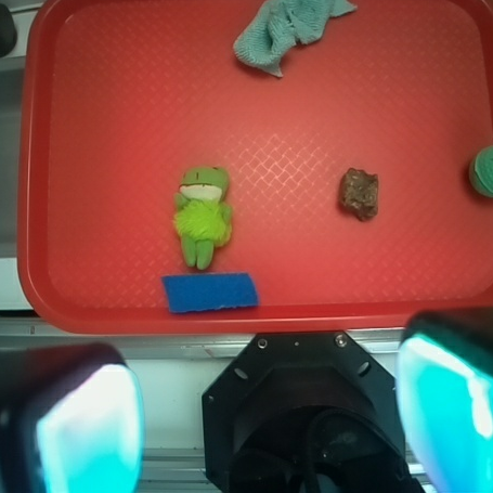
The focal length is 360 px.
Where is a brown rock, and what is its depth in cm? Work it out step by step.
Location: (360, 192)
Edge pixels: (357, 218), (359, 169)
Span in pixels = sqrt((359 - 357)^2 + (218 - 169)^2) = 49 px
Physical span: about 3.8 cm
Depth = focal length * physical span / span in pixels = 360 * 3.8 / 49 = 27.9 cm
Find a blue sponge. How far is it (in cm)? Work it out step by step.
Location: (210, 293)
Edge pixels: (166, 295), (255, 289)
Span in pixels = sqrt((255 - 166)^2 + (295 - 289)^2) = 89 px
Physical span: about 6.8 cm
Depth = focal length * physical span / span in pixels = 360 * 6.8 / 89 = 27.5 cm
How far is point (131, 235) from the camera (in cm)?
28.5
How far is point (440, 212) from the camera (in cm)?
29.2
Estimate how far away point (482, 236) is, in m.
0.292
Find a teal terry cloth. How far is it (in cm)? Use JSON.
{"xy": [290, 18], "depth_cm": 28.9}
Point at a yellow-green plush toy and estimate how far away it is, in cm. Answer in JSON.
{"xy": [204, 213], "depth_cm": 26.8}
